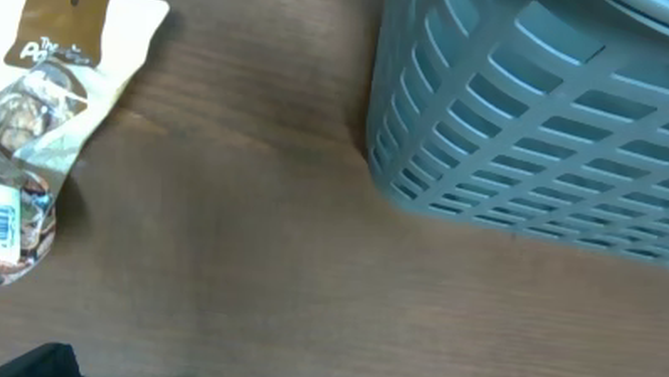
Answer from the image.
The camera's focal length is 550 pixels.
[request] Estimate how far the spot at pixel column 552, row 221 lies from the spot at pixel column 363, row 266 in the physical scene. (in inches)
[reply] The spot at pixel column 363, row 266 and the spot at pixel column 552, row 221 are 4.9 in apart.
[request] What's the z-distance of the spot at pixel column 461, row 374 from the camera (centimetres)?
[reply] The range from the camera to the spot at pixel column 461, row 374 is 36.0 cm.
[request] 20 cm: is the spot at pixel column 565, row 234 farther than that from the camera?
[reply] Yep.
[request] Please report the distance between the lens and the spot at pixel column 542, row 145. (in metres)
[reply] The z-distance from the camera to the spot at pixel column 542, row 145 is 0.237 m.
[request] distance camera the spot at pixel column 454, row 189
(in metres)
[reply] The camera sees the spot at pixel column 454, row 189 at a depth of 0.310 m.
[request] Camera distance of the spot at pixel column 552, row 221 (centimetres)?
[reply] The spot at pixel column 552, row 221 appears at a camera distance of 33.3 cm.
